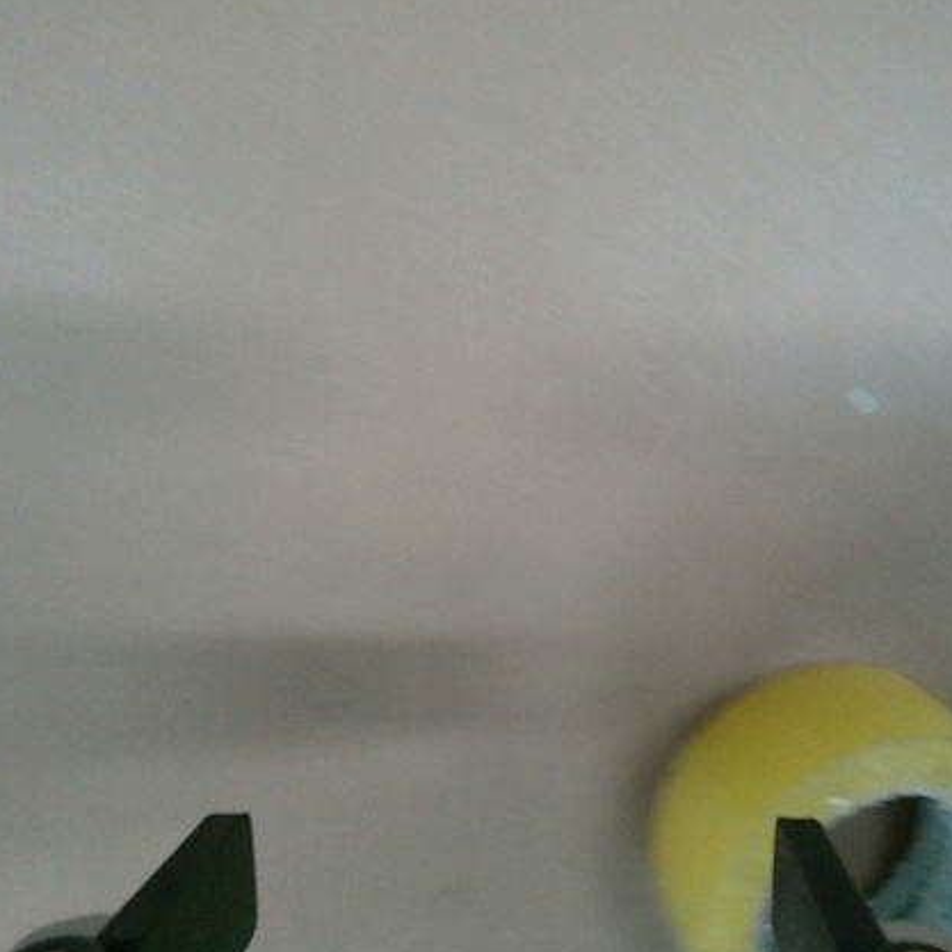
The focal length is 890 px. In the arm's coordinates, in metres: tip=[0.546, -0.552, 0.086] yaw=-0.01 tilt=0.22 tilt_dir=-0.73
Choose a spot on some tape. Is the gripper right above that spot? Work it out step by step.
Tape: at (827, 743)
Spot straight below the gripper: (479, 681)
Offset right in the image ~ 0.086 m
Offset up in the image ~ -0.007 m
Image right, in the arm's axes = (cos(yaw), sin(yaw)) = (cos(-0.01), sin(-0.01)) = (1.000, -0.010)
Image up, in the arm's axes = (-sin(yaw), cos(yaw)) = (0.010, 1.000)
Move = offset right * image right + offset up * image up = 0.086 * (1.000, -0.010) + (-0.007) * (0.010, 1.000) = (0.086, -0.008) m
Goal = tip + move = (0.546, -0.552) + (0.086, -0.008) = (0.632, -0.560) m
Distance to move = sqrt(0.086**2 + (-0.008)**2) = 0.086 m
Lined up (within 0.02 m)? 0.086 >= 0.02, so no
